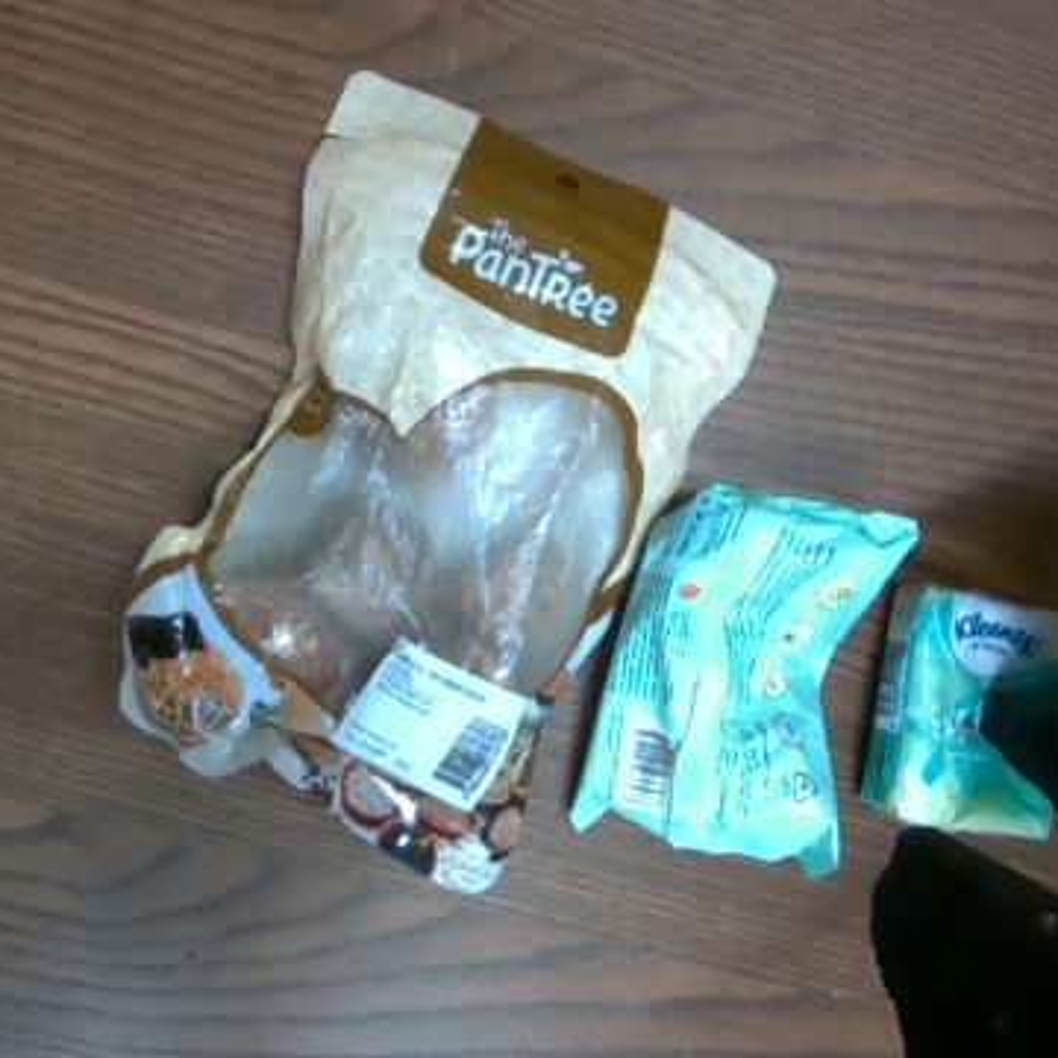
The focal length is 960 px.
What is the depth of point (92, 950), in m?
0.301
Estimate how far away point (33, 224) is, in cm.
30.3
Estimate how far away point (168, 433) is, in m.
0.305
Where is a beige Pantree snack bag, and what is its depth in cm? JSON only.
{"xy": [365, 618], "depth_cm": 27.6}
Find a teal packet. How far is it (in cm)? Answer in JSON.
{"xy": [762, 574], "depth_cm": 28.7}
